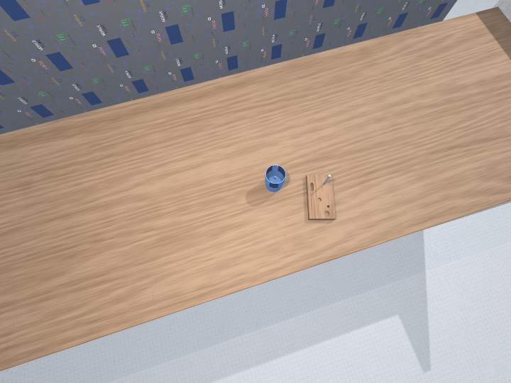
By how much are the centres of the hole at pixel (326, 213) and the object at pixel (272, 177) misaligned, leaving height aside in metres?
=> About 0.147 metres
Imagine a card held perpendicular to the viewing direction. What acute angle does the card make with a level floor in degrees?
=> About 18 deg
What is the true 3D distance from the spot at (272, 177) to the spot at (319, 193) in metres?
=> About 0.120 metres
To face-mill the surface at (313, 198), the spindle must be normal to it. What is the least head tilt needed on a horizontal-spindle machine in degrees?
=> About 90 deg
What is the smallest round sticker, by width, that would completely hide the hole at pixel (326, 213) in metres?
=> About 0.014 metres
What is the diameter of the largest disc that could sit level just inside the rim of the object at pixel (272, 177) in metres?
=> About 0.044 metres
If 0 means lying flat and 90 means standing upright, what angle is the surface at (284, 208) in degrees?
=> About 0 deg
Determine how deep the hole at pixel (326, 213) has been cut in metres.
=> About 0.005 metres
